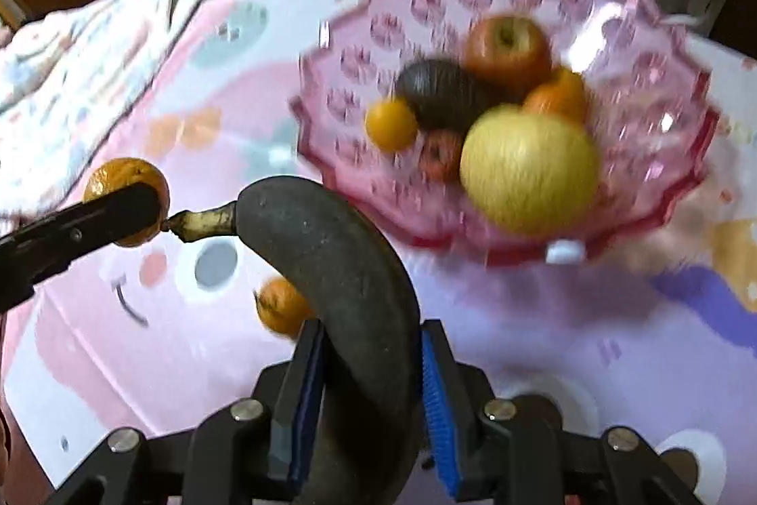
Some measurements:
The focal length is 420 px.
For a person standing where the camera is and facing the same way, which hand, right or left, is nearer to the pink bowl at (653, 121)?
right
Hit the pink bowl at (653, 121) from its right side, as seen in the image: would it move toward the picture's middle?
yes
